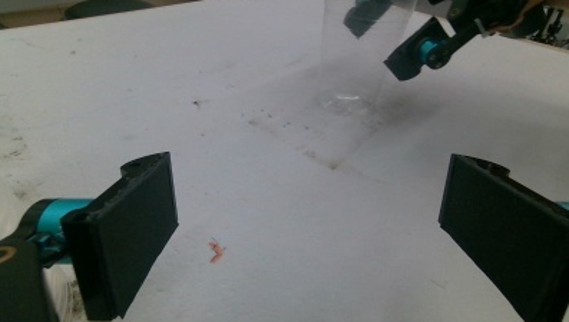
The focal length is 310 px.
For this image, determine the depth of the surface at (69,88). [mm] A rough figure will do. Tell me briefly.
It's 241 mm away.

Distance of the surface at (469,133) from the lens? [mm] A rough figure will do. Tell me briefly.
Depth: 252 mm.

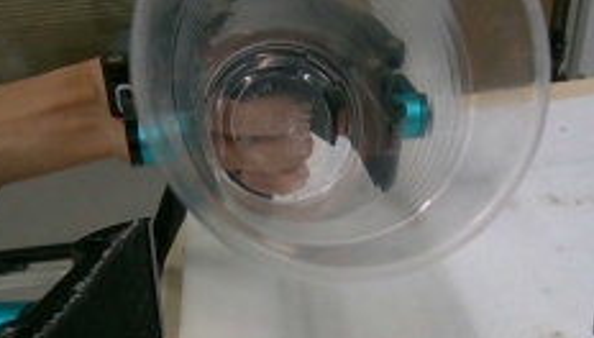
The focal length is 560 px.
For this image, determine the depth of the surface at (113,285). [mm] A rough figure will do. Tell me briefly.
It's 82 mm away.

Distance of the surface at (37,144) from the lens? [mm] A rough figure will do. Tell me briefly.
Depth: 373 mm.

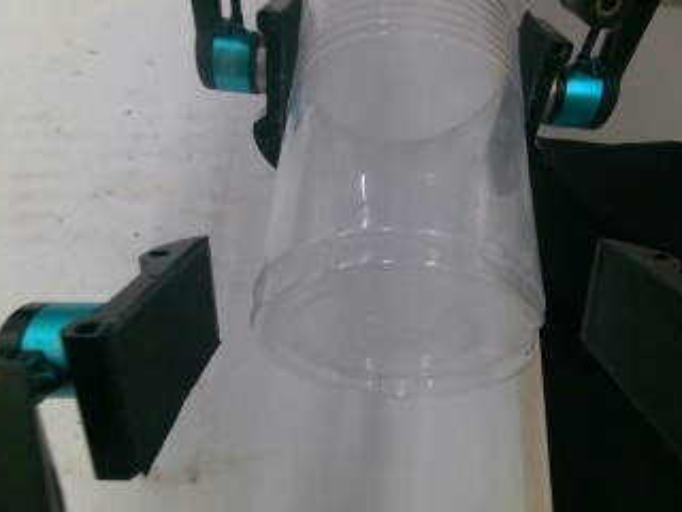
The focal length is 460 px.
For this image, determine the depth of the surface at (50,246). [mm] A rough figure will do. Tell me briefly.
It's 223 mm away.

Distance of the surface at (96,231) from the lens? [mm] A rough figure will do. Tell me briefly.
Depth: 226 mm.

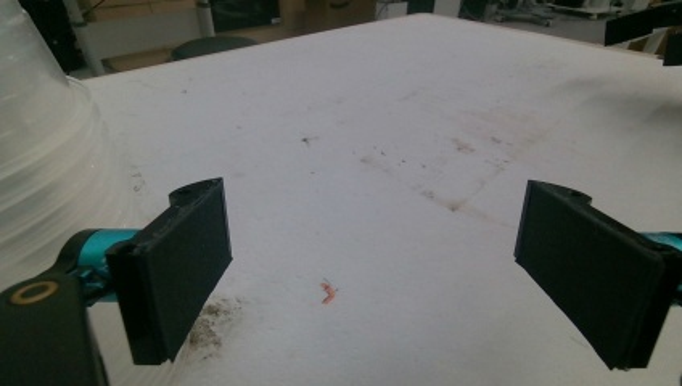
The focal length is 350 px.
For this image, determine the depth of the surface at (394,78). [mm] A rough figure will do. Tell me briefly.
It's 377 mm away.

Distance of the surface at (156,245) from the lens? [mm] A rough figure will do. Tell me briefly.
Depth: 66 mm.

